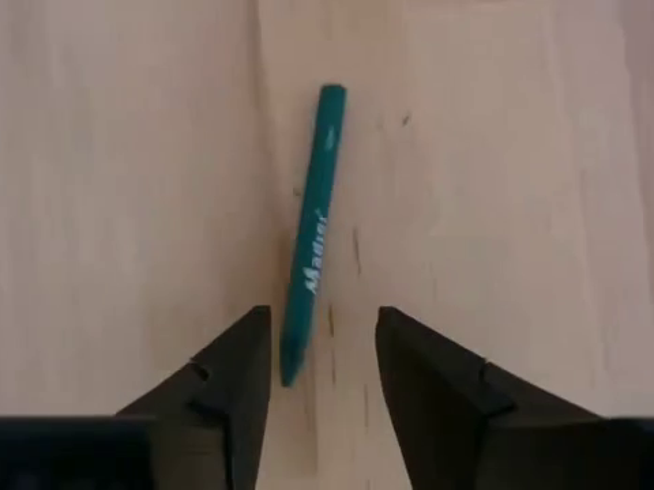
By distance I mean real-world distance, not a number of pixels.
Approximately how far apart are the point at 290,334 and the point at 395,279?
35 mm

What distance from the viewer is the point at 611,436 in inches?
1.69

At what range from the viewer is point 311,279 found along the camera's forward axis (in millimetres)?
125

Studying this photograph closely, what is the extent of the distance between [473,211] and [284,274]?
0.060m

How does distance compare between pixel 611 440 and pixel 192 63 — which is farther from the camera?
pixel 192 63

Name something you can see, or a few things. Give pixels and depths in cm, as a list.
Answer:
- green crayon (311, 234): 12.6 cm

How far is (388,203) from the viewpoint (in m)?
0.134

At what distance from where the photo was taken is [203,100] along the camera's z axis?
128 millimetres

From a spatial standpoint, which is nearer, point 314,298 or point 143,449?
point 143,449

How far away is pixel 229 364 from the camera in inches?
2.85

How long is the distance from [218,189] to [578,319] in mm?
115

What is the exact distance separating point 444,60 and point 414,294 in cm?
7.2

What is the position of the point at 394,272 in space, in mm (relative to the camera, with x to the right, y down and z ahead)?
(20, 8, 134)

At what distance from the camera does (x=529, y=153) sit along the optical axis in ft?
0.463

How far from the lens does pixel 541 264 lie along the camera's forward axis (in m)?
0.140

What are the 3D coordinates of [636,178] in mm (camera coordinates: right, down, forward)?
(95, -20, 146)

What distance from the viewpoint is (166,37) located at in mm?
127
